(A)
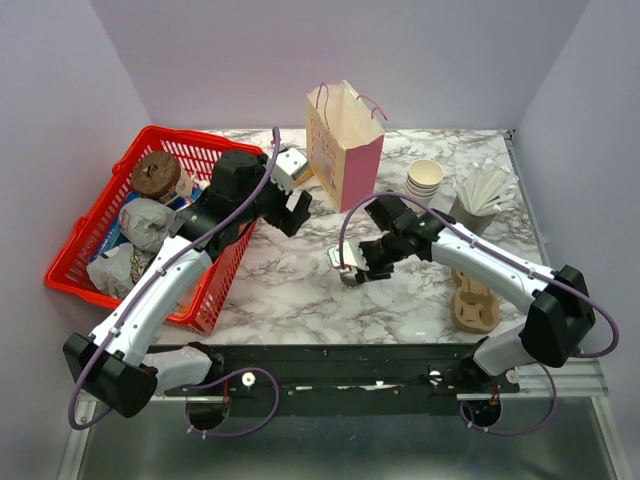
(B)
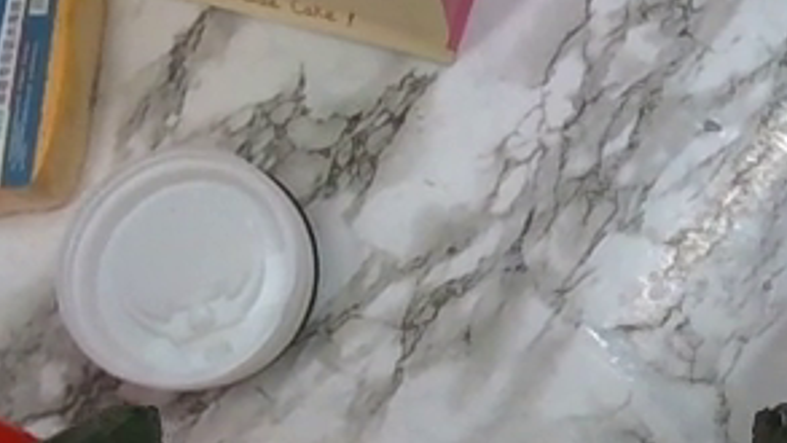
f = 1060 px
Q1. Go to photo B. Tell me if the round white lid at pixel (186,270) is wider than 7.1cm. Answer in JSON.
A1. {"result": true}

